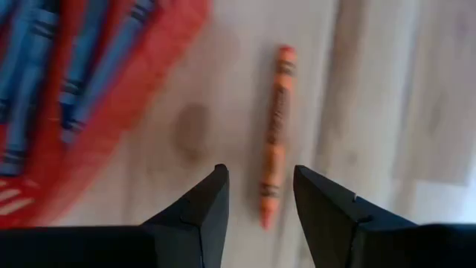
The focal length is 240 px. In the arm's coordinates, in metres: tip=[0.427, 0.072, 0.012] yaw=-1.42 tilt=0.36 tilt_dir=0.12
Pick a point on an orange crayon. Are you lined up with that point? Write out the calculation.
Orange crayon: pixel (275, 152)
Going straight down, the gripper lands at: (263, 171)
Gap right in the picture ≈ 0.005 m
Gap up in the picture ≈ 0.009 m
Picture right, in the arm's axes = (cos(yaw), sin(yaw)) = (cos(-1.42), sin(-1.42)) = (0.150, -0.989)
Picture up, in the arm's axes = (-sin(yaw), cos(yaw)) = (0.989, 0.150)
Move = gap right × picture right + gap up × picture up = 0.005 × (0.150, -0.989) + 0.009 × (0.989, 0.150) = (0.010, -0.004) m
New position = tip + move = (0.427, 0.072) + (0.010, -0.004) = (0.437, 0.068) m
Distance to move = √(0.010² + (-0.004)²) = 0.011 m
Lined up (within 0.02 m)? 0.011 < 0.02, so yes
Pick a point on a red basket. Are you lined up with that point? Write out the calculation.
Red basket: pixel (39, 194)
Going straight down, the gripper lands at: (263, 171)
Gap right in the picture ≈ -0.110 m
Gap up in the picture ≈ -0.011 m
Picture right, in the arm's axes = (cos(yaw), sin(yaw)) = (cos(-1.42), sin(-1.42)) = (0.150, -0.989)
Picture up, in the arm's axes = (-sin(yaw), cos(yaw)) = (0.989, 0.150)
Move = gap right × picture right + gap up × picture up = -0.110 × (0.150, -0.989) + (-0.011) × (0.989, 0.150) = (-0.027, 0.107) m
New position = tip + move = (0.427, 0.072) + (-0.027, 0.107) = (0.400, 0.179) m
Distance to move = √((-0.027)² + 0.107²) = 0.110 m
Lined up (within 0.02 m)? 0.110 ≥ 0.02, so no
